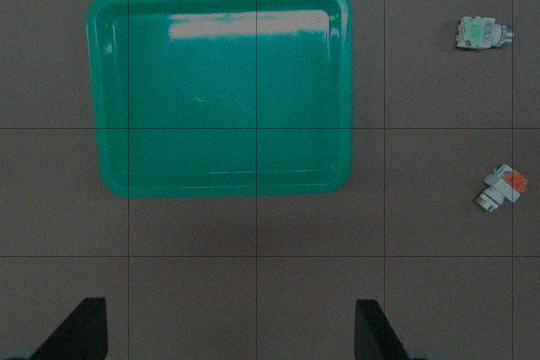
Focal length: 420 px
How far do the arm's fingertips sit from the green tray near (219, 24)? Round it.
~45 centimetres
